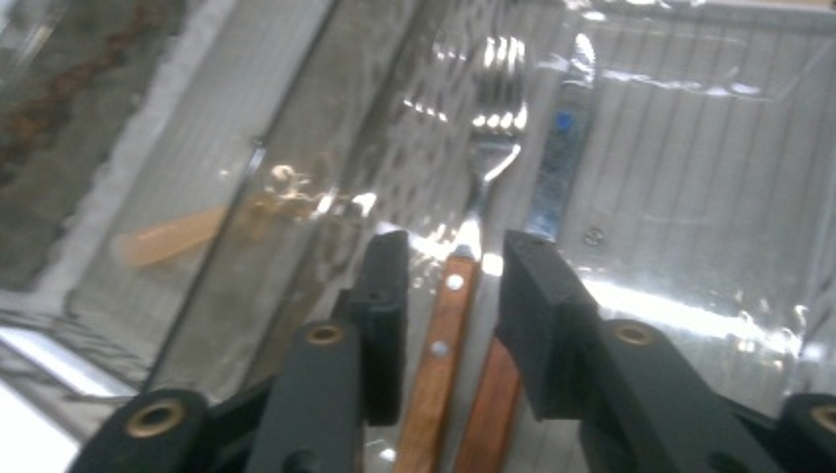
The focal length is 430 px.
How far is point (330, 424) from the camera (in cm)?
5.3
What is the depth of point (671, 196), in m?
0.177
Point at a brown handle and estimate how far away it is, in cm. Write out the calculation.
Location: (418, 446)
Endpoints: (420, 362), (457, 370)
Apparent span = sqrt((457 - 420)^2 + (370 - 362)^2) = 38 px
Actual span: about 1.5 cm
Distance = focal length * actual span / apparent span = 430 * 1.5 / 38 = 17.0 cm
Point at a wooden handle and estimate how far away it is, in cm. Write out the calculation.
Location: (484, 448)
Endpoints: (474, 405), (514, 416)
Apparent span = sqrt((514 - 474)^2 + (416 - 405)^2) = 41 px
Actual span: about 1.5 cm
Distance = focal length * actual span / apparent span = 430 * 1.5 / 41 = 15.7 cm
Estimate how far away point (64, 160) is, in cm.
24.1
